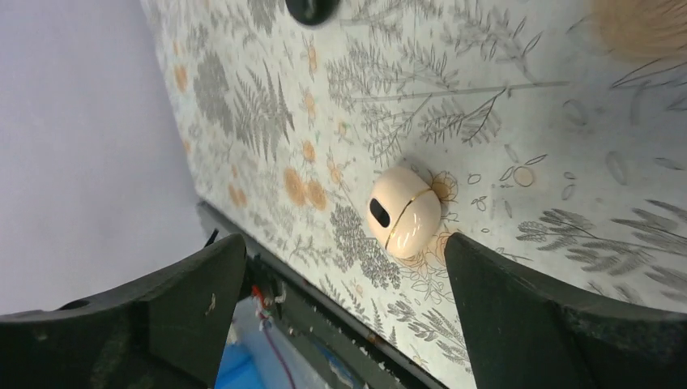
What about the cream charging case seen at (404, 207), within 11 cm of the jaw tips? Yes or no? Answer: Yes.
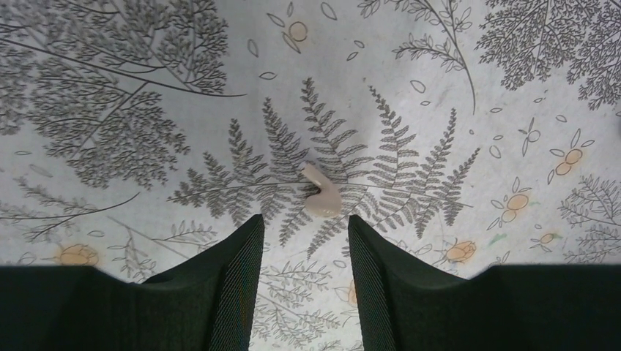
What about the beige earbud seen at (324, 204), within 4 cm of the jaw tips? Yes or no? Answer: Yes.
